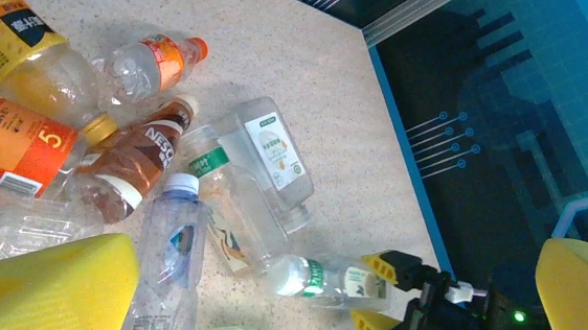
Distance from the claw tips to the bottle at (248, 236) is estimated at 35 cm.
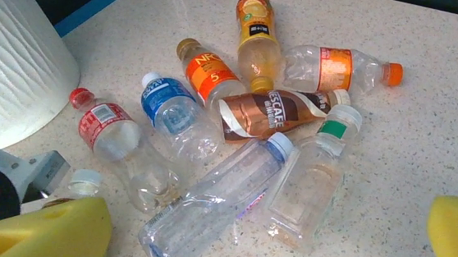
Distance from the claw tips to the orange cap at (394, 69) is estimated at 37 cm.
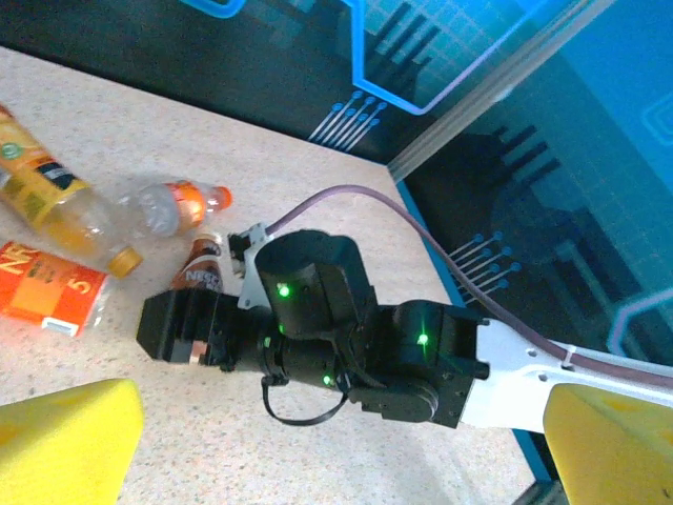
Distance from the claw tips to the orange NFC label at (45, 288) is estimated at 32 cm.
